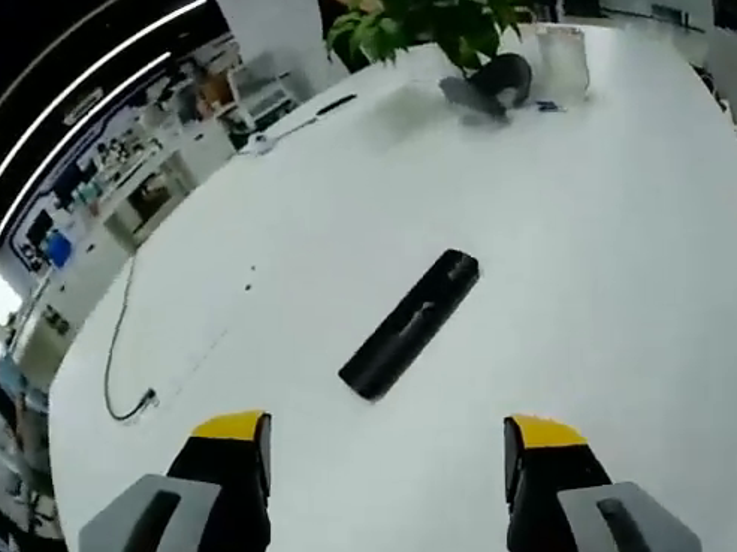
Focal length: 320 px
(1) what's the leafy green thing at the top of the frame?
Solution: a plant
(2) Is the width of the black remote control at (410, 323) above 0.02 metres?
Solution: yes
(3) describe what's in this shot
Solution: A gripper with yellow-tipped fingers is over a white table with a long black object in the middle, a thin cable at left, a green plant at the back and a cluttered room behind.
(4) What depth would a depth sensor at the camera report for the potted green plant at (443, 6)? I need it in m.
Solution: 0.376
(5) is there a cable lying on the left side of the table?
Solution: yes, a thin one
